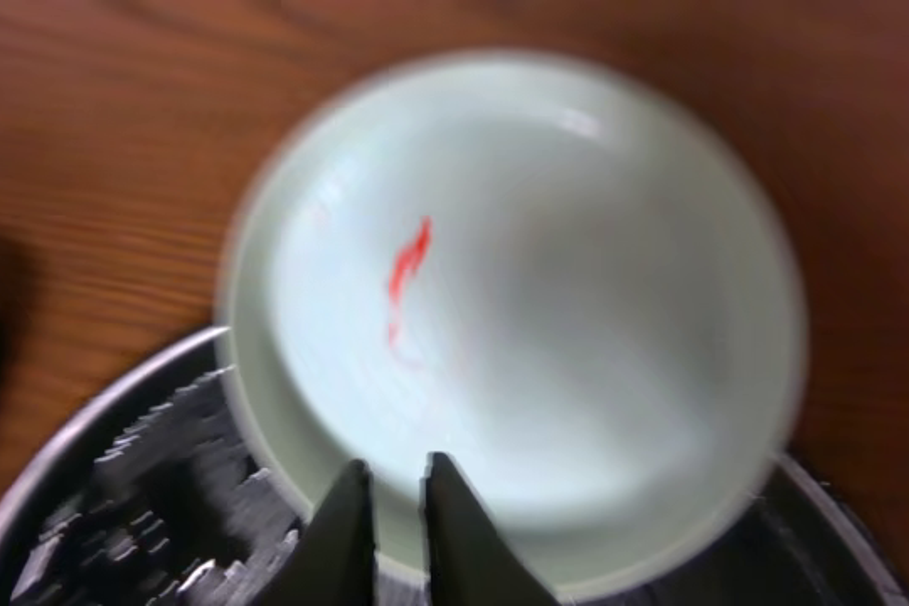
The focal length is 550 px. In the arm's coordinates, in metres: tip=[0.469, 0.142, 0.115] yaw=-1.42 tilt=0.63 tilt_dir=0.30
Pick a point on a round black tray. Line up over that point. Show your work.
Round black tray: at (103, 495)
Where the gripper would land: (416, 453)
Error right in the image ≈ -0.127 m
Error up in the image ≈ -0.020 m
Image right, in the arm's axes = (cos(yaw), sin(yaw)) = (cos(-1.42), sin(-1.42)) = (0.150, -0.989)
Image up, in the arm's axes = (-sin(yaw), cos(yaw)) = (0.989, 0.150)
Move = error right × image right + error up × image up = -0.127 × (0.150, -0.989) + (-0.020) × (0.989, 0.150) = (-0.039, 0.123) m
Target = tip + move = (0.469, 0.142) + (-0.039, 0.123) = (0.430, 0.265) m
Length of the move = √((-0.039)² + 0.123²) = 0.129 m
Lined up before moving (within 0.02 m)? 0.129 ≥ 0.02, so no
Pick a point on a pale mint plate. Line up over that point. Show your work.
Pale mint plate: at (526, 320)
Where the gripper would land: (416, 453)
Error right in the image ≈ 0.041 m
Error up in the image ≈ 0.047 m
Image right, in the arm's axes = (cos(yaw), sin(yaw)) = (cos(-1.42), sin(-1.42)) = (0.150, -0.989)
Image up, in the arm's axes = (-sin(yaw), cos(yaw)) = (0.989, 0.150)
Move = error right × image right + error up × image up = 0.041 × (0.150, -0.989) + 0.047 × (0.989, 0.150) = (0.053, -0.033) m
Target = tip + move = (0.469, 0.142) + (0.053, -0.033) = (0.522, 0.109) m
Length of the move = √(0.053² + (-0.033)²) = 0.062 m
Lined up before moving (within 0.02 m)? 0.062 ≥ 0.02, so no
